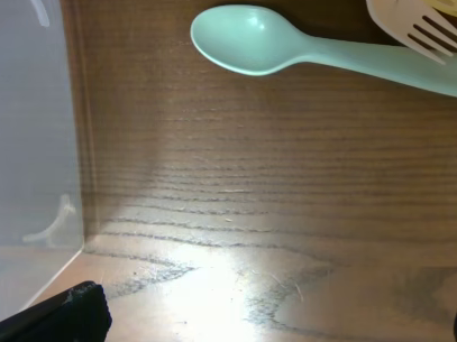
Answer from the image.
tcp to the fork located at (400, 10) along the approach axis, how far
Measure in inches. Estimated 5.2 in.
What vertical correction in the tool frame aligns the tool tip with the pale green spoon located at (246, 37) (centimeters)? It's 6.2 cm up.
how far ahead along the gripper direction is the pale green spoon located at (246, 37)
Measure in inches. I'd say 4.8 in.
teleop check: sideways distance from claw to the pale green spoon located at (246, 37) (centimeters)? About 1.6 cm left.
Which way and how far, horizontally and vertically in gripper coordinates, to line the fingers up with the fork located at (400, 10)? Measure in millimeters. It's 62 mm right and 75 mm up in the gripper's frame.
